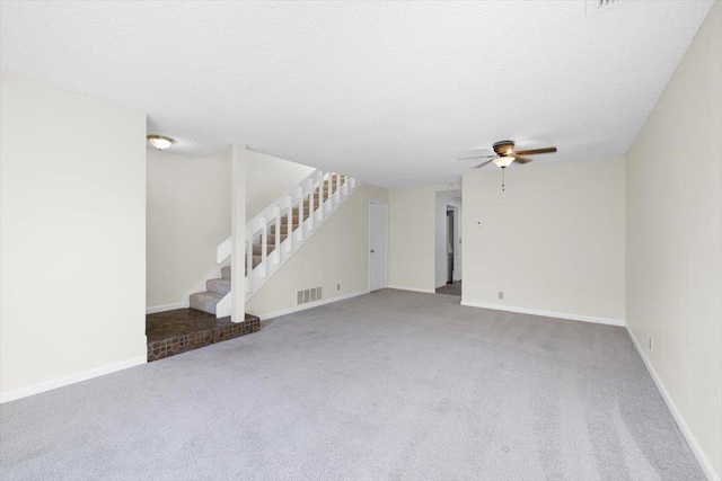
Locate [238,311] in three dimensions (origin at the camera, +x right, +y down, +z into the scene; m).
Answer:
(-1.58, 0.92, 3.98)

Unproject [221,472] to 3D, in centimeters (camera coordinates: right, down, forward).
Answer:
(-74, 123, 164)

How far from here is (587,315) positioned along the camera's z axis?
4.71 m

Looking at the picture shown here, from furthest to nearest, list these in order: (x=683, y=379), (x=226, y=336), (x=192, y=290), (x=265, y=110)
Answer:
(x=192, y=290)
(x=226, y=336)
(x=265, y=110)
(x=683, y=379)

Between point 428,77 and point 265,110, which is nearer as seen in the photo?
point 428,77

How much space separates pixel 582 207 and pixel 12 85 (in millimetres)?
6586

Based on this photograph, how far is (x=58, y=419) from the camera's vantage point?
2.11 m

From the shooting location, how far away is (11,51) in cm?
205

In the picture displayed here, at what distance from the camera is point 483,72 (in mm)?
2234

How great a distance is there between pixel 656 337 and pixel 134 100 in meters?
5.12

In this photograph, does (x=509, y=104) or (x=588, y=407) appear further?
(x=509, y=104)

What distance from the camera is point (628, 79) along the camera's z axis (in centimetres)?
232

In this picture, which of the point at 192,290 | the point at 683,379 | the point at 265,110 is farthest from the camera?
the point at 192,290

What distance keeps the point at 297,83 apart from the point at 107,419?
276 centimetres

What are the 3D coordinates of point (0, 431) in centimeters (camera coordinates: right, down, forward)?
(-230, 122, 196)

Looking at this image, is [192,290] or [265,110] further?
[192,290]

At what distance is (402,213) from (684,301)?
5.55 metres

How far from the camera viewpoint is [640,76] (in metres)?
2.28

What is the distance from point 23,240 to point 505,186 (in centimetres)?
604

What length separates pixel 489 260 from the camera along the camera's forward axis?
559cm

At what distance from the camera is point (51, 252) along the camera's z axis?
8.23 ft

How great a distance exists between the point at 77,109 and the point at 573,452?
4.44 metres

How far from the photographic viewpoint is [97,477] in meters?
1.60
